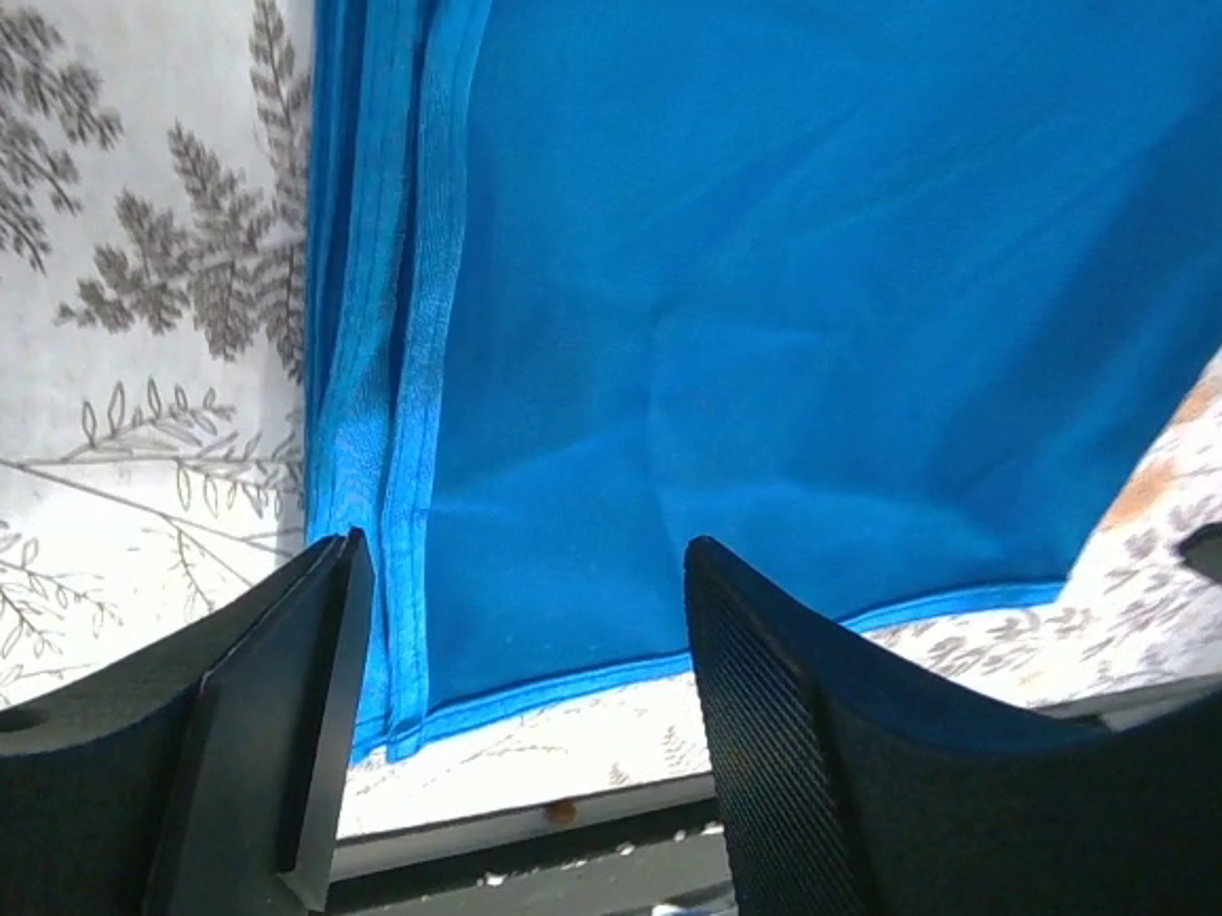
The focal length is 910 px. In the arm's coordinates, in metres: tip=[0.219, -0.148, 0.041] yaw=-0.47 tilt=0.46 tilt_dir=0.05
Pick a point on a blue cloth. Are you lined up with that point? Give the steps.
Blue cloth: pixel (874, 176)
Going straight down, the gripper lands at: (461, 443)
Error right in the image ≈ 0.086 m
Error up in the image ≈ 0.038 m
Image right, in the arm's axes = (cos(yaw), sin(yaw)) = (cos(-0.47), sin(-0.47)) = (0.892, -0.453)
Image up, in the arm's axes = (-sin(yaw), cos(yaw)) = (0.453, 0.892)
Move = error right × image right + error up × image up = 0.086 × (0.892, -0.453) + 0.038 × (0.453, 0.892) = (0.094, -0.005) m
Goal = tip + move = (0.219, -0.148) + (0.094, -0.005) = (0.313, -0.153) m
Length of the move = √(0.094² + (-0.005)²) = 0.094 m
Lined up (within 0.02 m)? 0.094 ≥ 0.02, so no
